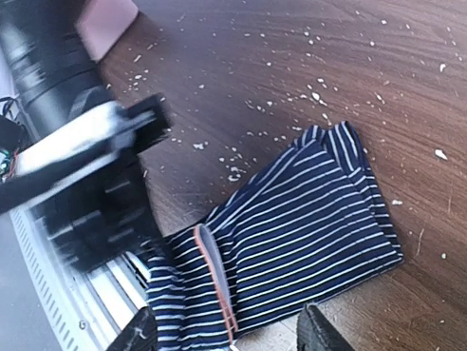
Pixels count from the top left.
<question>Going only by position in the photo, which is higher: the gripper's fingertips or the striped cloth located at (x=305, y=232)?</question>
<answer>the striped cloth located at (x=305, y=232)</answer>
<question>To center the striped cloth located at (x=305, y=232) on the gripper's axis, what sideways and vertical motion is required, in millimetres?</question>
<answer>51 mm to the right, 38 mm down</answer>
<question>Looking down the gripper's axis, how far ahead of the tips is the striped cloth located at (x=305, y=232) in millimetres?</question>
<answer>approximately 95 mm</answer>
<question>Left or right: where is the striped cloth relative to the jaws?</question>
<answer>right</answer>
